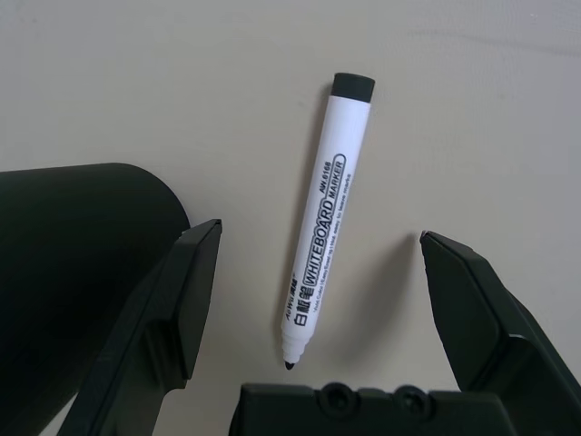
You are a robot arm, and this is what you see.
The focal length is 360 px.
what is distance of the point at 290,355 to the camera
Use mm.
Depth: 150 mm.
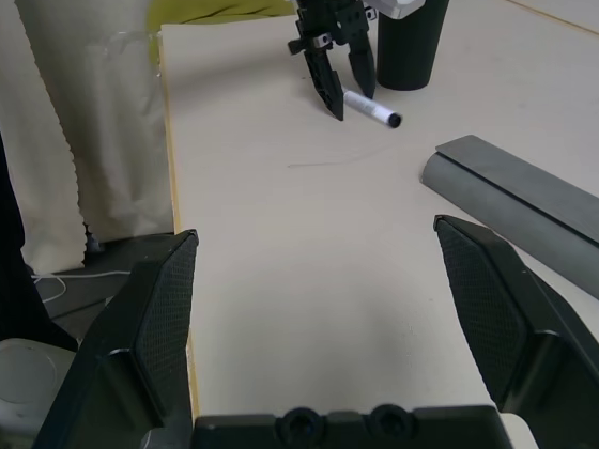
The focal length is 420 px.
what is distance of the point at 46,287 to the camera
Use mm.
Depth: 1247 mm.
